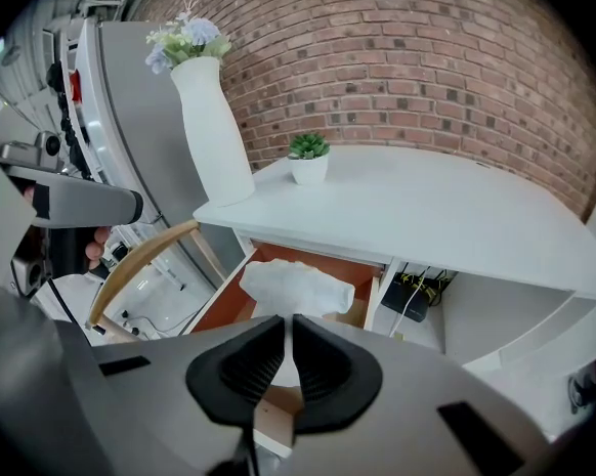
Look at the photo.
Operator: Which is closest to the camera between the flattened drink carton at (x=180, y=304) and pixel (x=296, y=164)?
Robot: Not in the image.
Operator: Estimate how far from the lens pixel (x=200, y=160) is. (in cm)
Robot: About 20.9 cm.
Operator: Measure pixel (x=184, y=283) to the drawer at (x=266, y=256), straight line. (in cm)
Robot: About 110.3 cm.
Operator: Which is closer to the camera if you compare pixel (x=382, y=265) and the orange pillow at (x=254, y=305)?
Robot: Not in the image.
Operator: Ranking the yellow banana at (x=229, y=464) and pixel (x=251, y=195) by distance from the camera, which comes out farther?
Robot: Not in view.
